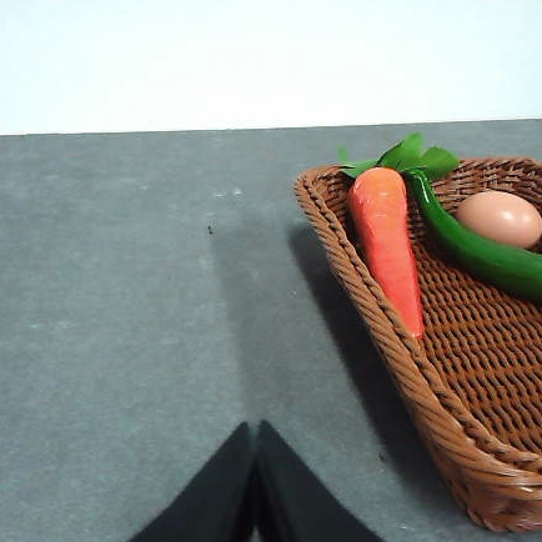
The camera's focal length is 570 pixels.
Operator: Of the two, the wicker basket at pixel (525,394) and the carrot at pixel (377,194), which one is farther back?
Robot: carrot
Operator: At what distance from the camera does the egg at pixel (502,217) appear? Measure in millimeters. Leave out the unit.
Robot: 396
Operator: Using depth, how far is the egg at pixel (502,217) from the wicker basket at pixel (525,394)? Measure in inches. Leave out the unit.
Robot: 6.0
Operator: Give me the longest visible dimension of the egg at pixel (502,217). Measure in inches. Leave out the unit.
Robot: 2.2
